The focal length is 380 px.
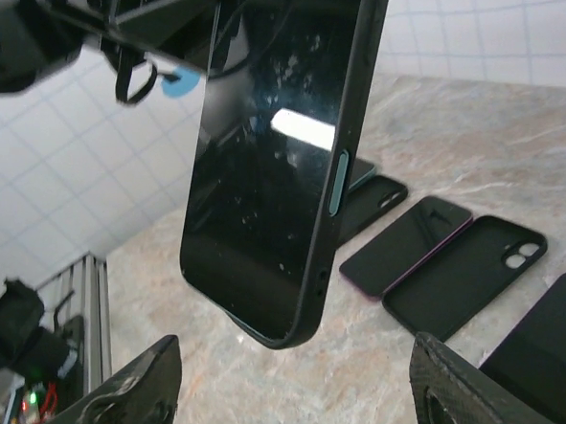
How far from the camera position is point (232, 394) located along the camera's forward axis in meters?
0.37

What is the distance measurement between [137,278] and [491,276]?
1.711 ft

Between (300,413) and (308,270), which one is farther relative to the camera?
(300,413)

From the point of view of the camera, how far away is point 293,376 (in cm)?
35.0

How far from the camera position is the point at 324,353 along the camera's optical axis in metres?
0.35

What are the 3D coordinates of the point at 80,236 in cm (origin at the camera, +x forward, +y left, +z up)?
(77.4, 41.6, -5.2)

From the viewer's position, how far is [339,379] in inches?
12.90

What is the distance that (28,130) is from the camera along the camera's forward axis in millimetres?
672

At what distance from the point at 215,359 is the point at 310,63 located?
376 millimetres

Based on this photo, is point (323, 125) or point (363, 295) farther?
point (363, 295)

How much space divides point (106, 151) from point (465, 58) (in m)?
0.68

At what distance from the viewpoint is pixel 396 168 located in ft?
1.74

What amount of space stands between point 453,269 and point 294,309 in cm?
29.9

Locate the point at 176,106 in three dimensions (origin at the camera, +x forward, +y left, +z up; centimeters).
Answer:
(76.7, 21.6, 21.4)

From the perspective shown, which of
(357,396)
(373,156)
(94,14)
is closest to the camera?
(94,14)

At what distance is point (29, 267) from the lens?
0.75 metres

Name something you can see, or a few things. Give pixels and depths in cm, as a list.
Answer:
- table (476,129): 51.7 cm
- smudged phone (266,159): 11.9 cm

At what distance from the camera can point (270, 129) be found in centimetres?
11.9
